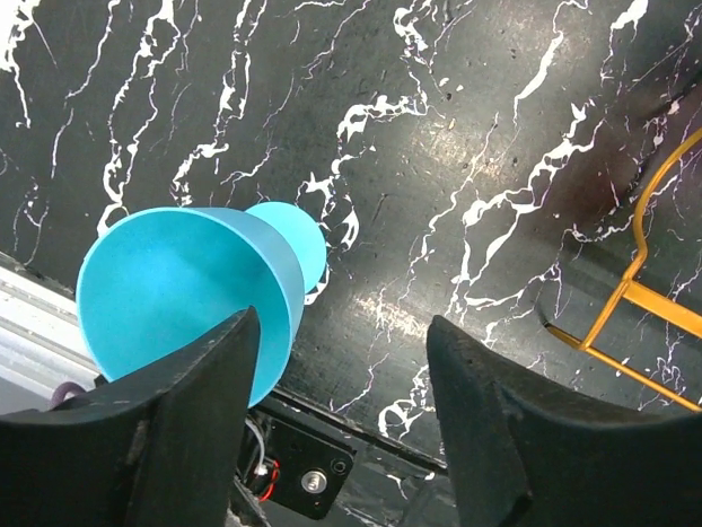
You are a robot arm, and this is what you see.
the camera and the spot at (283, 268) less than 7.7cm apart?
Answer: No
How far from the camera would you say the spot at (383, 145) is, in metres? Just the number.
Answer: 0.308
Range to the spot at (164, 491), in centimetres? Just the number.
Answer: 7.3
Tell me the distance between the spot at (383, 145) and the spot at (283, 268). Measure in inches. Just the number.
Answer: 6.5
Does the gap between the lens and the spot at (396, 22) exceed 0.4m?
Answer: No
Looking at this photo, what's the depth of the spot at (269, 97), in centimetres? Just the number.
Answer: 30.6
